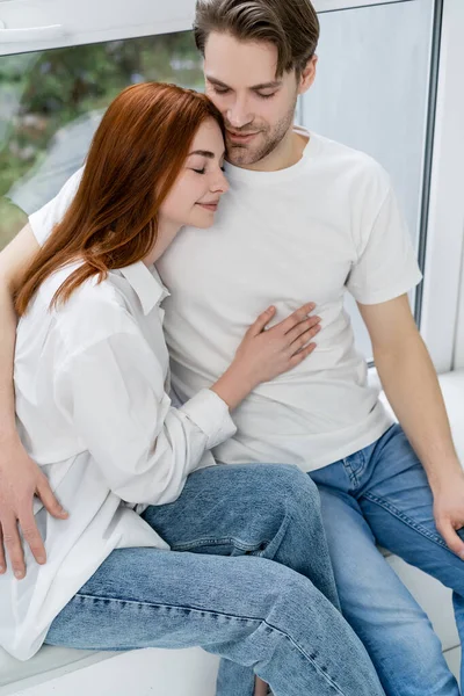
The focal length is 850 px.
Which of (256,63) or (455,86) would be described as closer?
(256,63)

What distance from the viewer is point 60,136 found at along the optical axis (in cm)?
159

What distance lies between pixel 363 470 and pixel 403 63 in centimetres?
91

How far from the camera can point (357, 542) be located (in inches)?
53.5

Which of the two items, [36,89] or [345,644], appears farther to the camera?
[36,89]

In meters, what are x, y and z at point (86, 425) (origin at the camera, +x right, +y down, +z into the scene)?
(-0.20, 0.10, 1.16)

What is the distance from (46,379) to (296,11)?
2.10 ft

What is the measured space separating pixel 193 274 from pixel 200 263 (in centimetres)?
2

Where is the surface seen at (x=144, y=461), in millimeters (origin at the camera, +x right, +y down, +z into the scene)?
(-123, 158, 1195)

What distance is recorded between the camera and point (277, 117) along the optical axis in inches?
51.4

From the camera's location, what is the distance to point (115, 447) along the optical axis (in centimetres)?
116

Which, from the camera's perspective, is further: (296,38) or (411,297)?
(411,297)

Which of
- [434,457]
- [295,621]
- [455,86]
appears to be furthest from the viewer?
[455,86]

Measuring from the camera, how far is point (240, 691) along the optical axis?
1.35 metres

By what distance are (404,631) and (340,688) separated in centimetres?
16

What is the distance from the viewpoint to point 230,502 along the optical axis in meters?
1.28

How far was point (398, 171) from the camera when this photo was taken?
1.95m

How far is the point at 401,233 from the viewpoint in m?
1.44

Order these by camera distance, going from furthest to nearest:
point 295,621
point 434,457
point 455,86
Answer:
point 455,86
point 434,457
point 295,621

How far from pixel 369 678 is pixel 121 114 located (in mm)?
867

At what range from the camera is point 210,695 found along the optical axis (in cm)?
144

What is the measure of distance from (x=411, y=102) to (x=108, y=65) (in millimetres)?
694

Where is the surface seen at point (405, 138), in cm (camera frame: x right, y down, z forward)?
(39, -47, 192)
